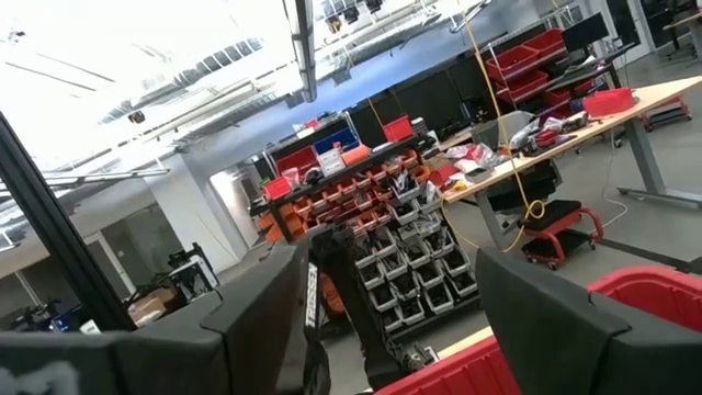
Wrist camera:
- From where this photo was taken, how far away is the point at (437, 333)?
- 219.2 centimeters
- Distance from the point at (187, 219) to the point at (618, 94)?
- 503.4 centimeters
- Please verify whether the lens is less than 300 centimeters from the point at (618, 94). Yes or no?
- yes
